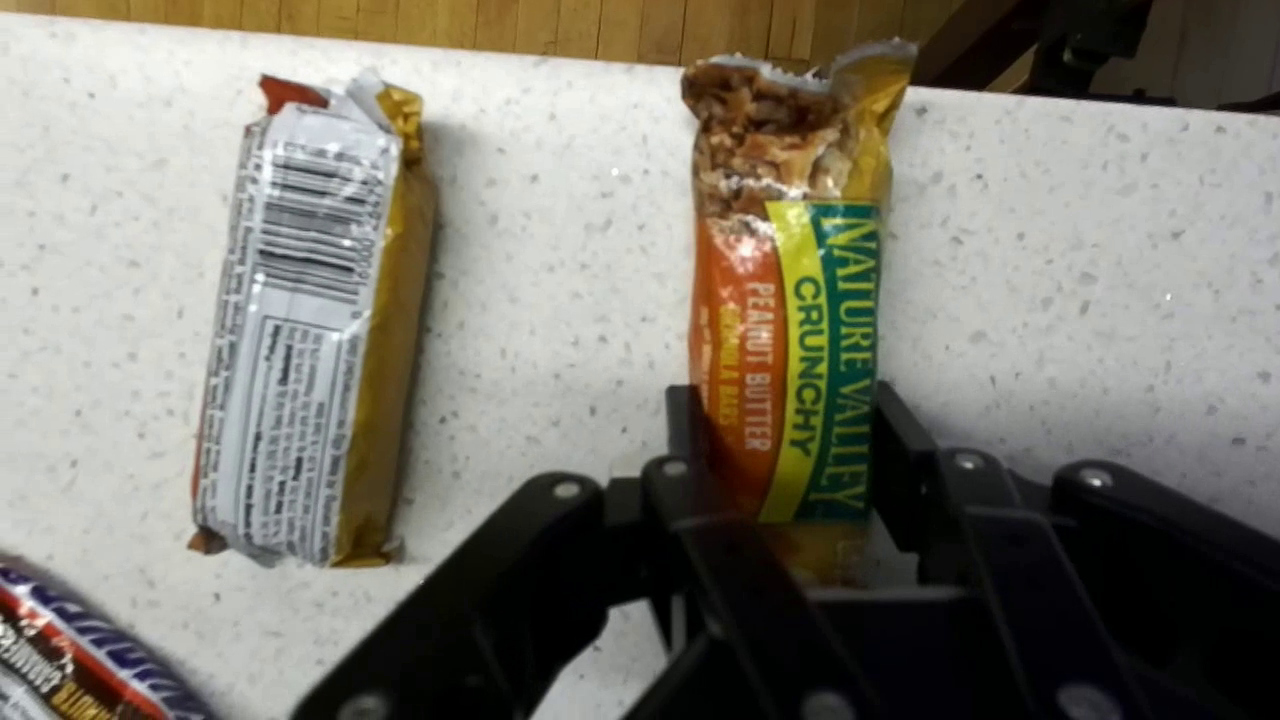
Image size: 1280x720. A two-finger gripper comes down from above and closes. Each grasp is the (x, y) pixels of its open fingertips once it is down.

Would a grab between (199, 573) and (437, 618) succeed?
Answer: No

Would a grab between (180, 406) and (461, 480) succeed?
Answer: Yes

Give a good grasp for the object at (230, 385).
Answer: [[210, 331], [480, 226]]

